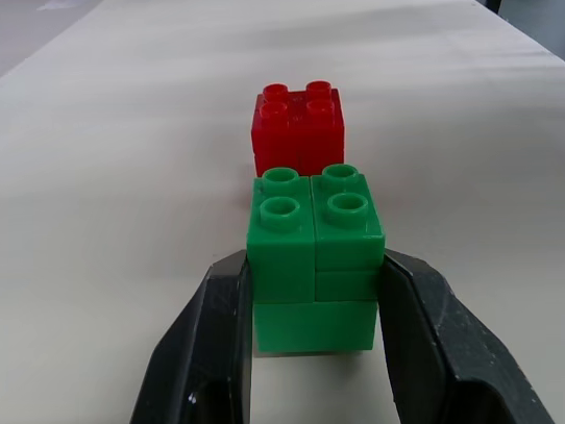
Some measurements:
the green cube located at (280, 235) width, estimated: 15 mm
